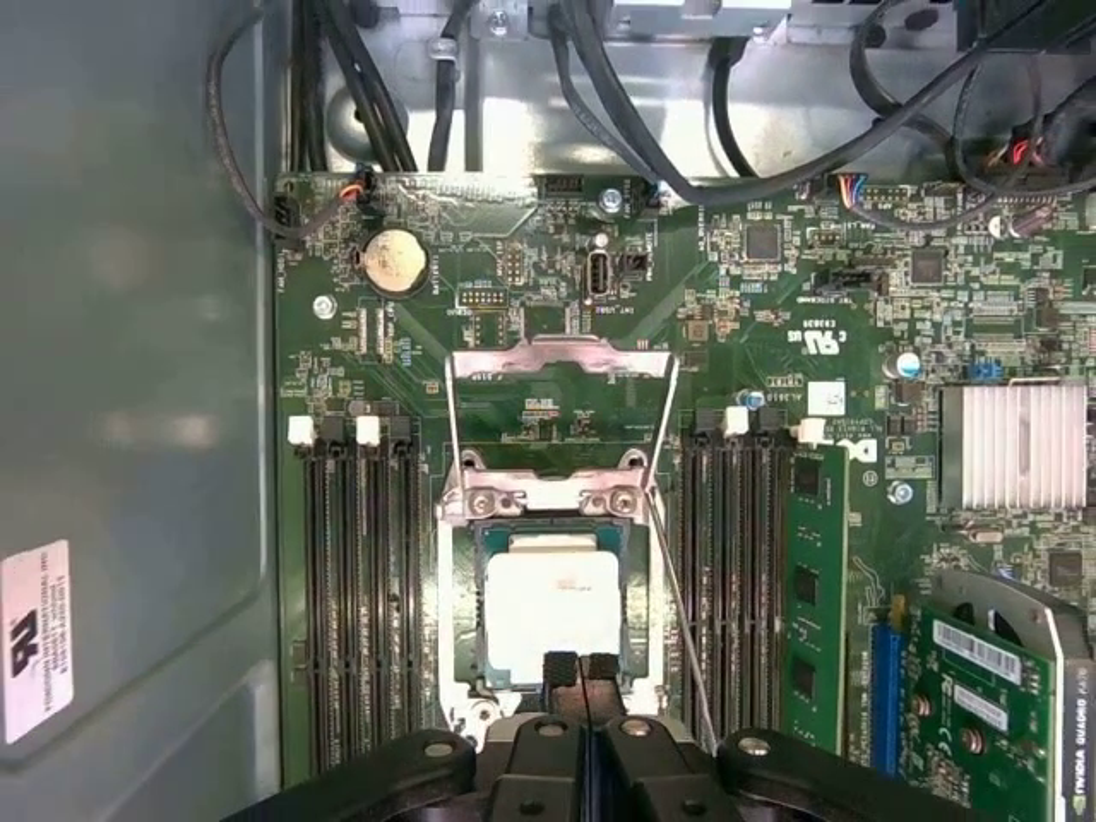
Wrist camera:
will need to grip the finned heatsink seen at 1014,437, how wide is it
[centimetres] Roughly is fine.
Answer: Something like 5 cm.
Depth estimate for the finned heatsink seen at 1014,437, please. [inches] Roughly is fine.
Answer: Looks like 9 in.
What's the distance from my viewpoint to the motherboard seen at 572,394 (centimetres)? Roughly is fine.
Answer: 23 cm.
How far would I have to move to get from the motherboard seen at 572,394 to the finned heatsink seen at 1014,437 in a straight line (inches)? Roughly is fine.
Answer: Roughly 6 in in a straight line.
